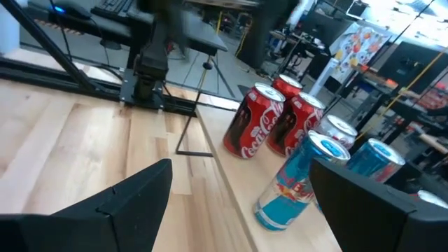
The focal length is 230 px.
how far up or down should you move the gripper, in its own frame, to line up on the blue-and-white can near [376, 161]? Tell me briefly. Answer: You'd move 9.5 centimeters down.
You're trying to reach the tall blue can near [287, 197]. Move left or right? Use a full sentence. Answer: Measured against the claw, the tall blue can near [287, 197] lies right.
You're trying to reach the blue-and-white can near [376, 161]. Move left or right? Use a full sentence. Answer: Measured against the claw, the blue-and-white can near [376, 161] lies right.
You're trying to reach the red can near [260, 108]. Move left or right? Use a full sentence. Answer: Measured against the claw, the red can near [260, 108] lies right.
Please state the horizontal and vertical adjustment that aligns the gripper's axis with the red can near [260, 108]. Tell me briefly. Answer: You'd move 4.8 centimeters right and 4.0 centimeters down.
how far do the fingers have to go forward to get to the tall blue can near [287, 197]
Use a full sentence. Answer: To be level with the tall blue can near [287, 197], the gripper must still advance 12.6 centimeters.
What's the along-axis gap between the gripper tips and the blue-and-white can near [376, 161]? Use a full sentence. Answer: Along the tool axis, the blue-and-white can near [376, 161] sits beyond the tool tip by 17.5 centimeters.
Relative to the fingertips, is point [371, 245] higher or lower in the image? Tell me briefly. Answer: Point [371, 245] is lower in the image.
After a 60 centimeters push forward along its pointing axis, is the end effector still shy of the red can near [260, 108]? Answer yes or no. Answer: no
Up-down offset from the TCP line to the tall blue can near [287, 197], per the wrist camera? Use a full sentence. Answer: For the arm to point straight at the tall blue can near [287, 197], its up/down shift in the gripper's own frame is 11.5 centimeters down.
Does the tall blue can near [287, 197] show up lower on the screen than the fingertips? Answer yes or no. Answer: Yes.
